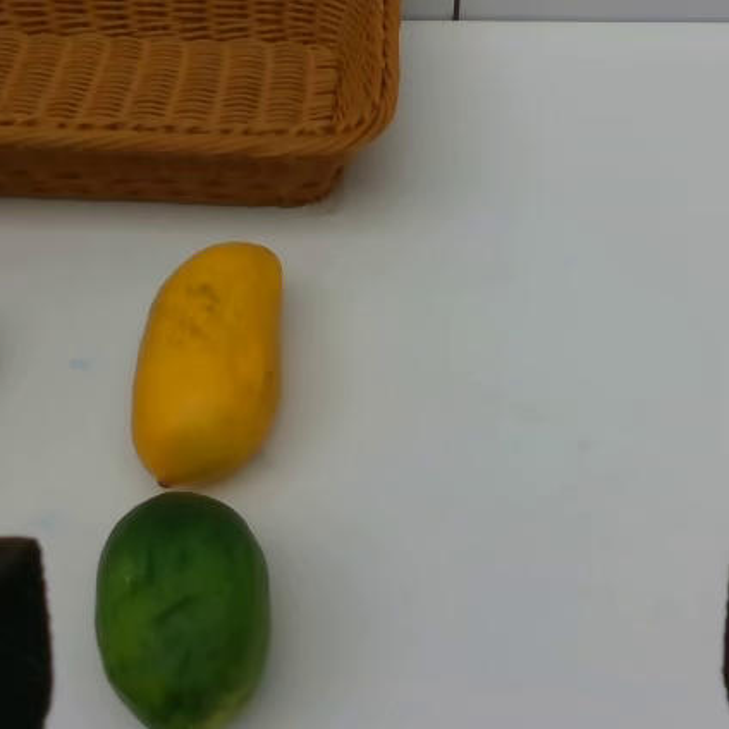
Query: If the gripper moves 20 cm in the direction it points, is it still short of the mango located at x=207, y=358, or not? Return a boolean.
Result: True
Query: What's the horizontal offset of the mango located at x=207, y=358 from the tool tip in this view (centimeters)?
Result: Left by 6 cm
